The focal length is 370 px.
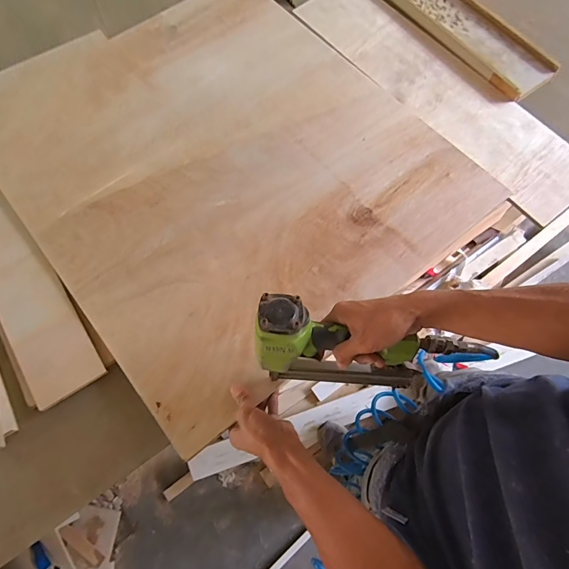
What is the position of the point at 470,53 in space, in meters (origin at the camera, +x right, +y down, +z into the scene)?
(0.374, -0.459, 0.788)

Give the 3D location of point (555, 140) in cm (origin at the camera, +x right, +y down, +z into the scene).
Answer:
(50.0, -26.2, 71.2)

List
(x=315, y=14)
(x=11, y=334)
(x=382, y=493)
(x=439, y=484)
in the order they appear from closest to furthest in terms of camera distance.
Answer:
1. (x=439, y=484)
2. (x=382, y=493)
3. (x=11, y=334)
4. (x=315, y=14)

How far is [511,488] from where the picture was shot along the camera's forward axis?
0.283 m

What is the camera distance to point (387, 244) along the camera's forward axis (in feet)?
2.079

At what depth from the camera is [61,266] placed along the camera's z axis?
625mm

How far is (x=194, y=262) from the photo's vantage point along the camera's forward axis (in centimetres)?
63.0

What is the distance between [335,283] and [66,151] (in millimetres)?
558

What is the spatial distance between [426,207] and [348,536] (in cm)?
51.8

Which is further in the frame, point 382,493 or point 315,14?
point 315,14

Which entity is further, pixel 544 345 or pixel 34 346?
pixel 34 346

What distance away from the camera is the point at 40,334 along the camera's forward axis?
1.945 feet

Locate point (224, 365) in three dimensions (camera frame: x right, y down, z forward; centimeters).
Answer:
(-9.3, 12.8, 57.0)

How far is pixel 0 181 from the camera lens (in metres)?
0.688

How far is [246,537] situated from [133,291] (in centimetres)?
97.6

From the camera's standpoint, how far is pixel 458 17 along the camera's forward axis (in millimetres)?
821

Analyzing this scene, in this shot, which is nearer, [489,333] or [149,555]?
[489,333]

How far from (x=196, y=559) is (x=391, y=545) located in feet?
3.487

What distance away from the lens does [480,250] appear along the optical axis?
1399 mm

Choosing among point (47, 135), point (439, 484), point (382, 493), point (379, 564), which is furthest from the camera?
point (47, 135)

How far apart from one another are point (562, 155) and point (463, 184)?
20.4 cm

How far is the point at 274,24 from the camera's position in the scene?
837 mm

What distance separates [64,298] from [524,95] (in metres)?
0.911
